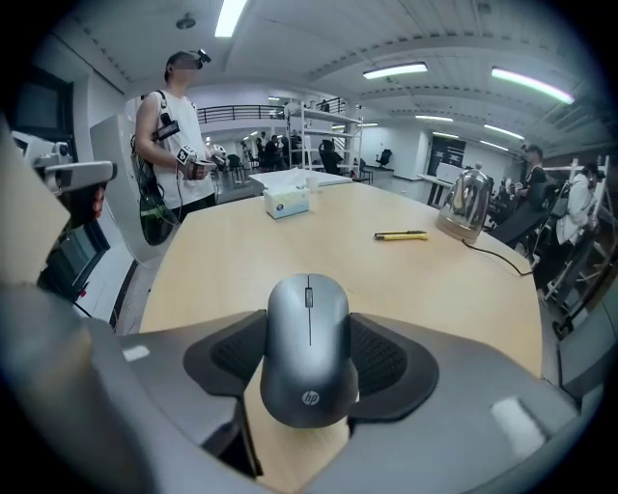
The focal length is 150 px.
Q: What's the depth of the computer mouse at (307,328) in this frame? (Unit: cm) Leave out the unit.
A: 9
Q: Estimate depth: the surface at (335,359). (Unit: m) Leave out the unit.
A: 0.08
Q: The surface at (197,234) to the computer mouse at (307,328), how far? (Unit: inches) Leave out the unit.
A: 18
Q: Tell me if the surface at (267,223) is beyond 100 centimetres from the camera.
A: no
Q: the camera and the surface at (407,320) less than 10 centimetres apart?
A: no
